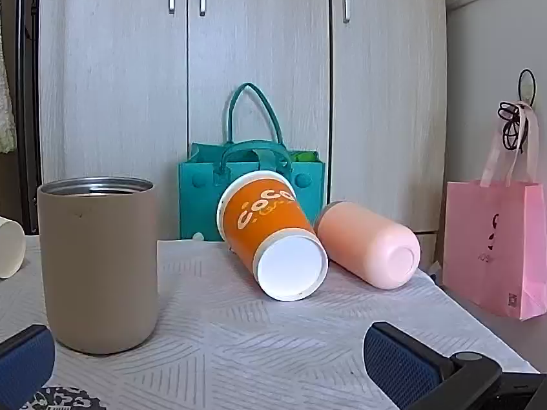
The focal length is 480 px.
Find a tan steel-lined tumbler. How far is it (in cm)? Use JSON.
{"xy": [99, 225], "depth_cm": 26.5}
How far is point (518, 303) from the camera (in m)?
0.767
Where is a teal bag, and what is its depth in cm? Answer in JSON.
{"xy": [210, 170], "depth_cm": 93.1}
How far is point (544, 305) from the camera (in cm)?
76.1
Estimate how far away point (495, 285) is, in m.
0.852
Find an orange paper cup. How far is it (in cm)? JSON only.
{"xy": [260, 219], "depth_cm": 40.4}
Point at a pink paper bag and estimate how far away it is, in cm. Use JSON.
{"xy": [493, 257], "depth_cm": 86.0}
